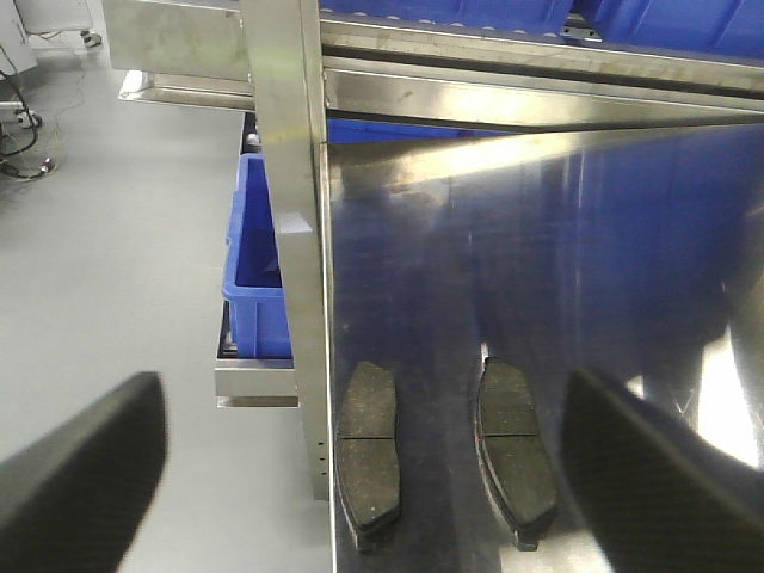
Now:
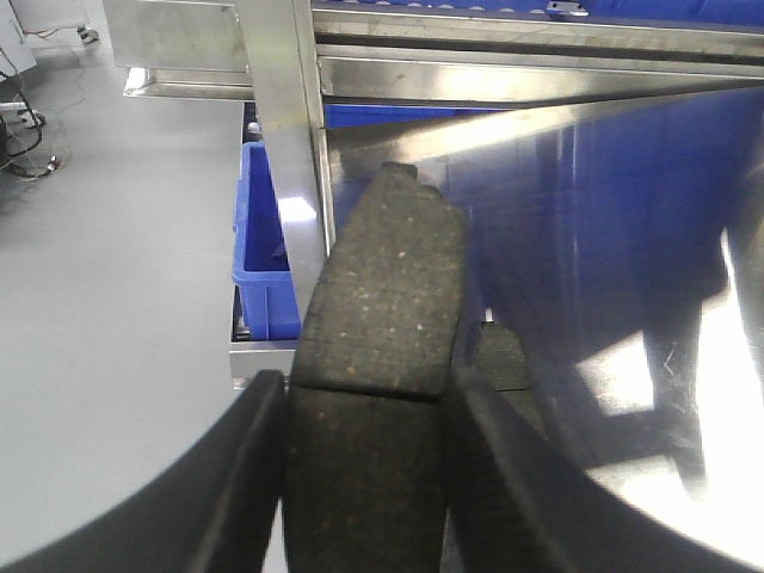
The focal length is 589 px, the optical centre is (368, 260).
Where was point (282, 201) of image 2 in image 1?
[278, 215]
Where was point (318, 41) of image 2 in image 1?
[324, 52]
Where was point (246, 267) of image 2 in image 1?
[237, 282]
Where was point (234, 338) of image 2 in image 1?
[220, 354]
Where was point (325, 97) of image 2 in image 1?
[329, 111]
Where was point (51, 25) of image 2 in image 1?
[55, 27]
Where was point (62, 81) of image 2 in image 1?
[62, 83]
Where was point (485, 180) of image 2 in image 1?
[492, 206]
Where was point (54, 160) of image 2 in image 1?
[48, 162]
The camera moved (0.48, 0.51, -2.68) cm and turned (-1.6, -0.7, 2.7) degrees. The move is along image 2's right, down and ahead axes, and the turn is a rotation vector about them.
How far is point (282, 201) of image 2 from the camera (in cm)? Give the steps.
Same point in image 1: (278, 215)
Lens distortion: small
Corrected for the turn = (278, 215) rotated by (1.6, 0.7, -2.7) degrees = (283, 203)
Disparity in y = 203 - 201 = 2 px, too small to triangulate
Estimated depth ≈ 64.0 cm
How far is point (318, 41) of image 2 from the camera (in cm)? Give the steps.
Same point in image 1: (324, 52)
Lens distortion: small
Corrected for the turn = (324, 52) rotated by (1.6, 0.7, -2.7) degrees = (321, 36)
Disparity in y = 36 - 41 = -5 px, too small to triangulate
Estimated depth ≈ 57.9 cm
